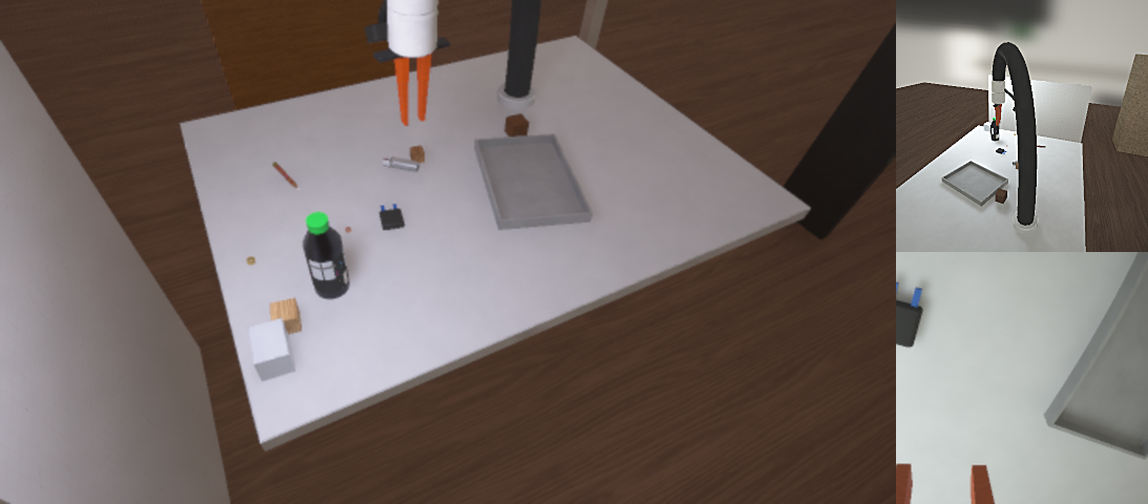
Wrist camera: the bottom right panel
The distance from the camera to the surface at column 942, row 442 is 34.9 centimetres.
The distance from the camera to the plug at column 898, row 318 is 25.4 centimetres.
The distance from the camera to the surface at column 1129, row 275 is 28.8 centimetres.
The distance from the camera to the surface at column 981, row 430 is 35.0 centimetres.
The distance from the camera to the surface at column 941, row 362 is 30.0 centimetres.
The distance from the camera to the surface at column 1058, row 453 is 39.0 centimetres.
